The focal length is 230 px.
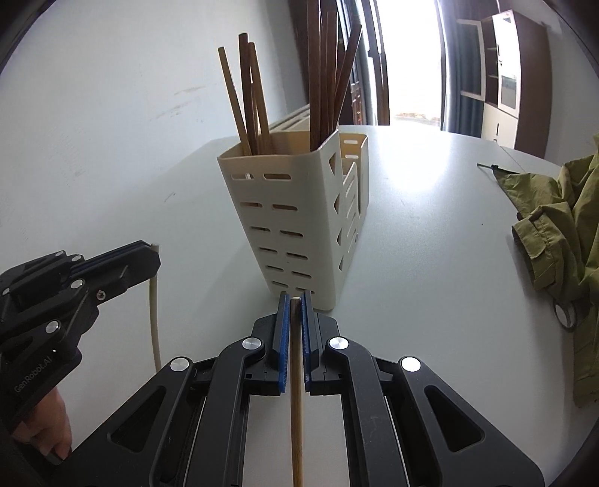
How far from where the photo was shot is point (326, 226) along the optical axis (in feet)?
0.519

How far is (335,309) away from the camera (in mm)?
232

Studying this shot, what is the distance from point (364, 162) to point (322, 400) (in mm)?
264

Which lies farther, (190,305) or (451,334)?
(190,305)

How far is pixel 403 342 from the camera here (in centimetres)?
18.9

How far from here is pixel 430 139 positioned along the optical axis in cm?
55.5

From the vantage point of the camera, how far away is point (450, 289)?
21.7cm

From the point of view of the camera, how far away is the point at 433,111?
232.6cm

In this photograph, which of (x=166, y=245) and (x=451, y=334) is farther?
(x=166, y=245)

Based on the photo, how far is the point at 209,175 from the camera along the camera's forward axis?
1.863ft

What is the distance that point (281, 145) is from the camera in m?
0.178

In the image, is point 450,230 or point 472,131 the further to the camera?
point 472,131

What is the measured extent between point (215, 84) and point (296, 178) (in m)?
1.166

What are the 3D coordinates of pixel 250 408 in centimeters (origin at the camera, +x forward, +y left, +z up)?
(16.6, 4.4, -14.6)

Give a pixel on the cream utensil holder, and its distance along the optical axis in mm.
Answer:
[296,225], 161 mm

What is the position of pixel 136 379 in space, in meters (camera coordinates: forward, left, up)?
(0.188, 0.194, -0.159)

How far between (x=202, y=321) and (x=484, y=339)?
1.027ft

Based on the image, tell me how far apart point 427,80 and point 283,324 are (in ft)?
11.076

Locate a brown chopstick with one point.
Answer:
(296, 412)
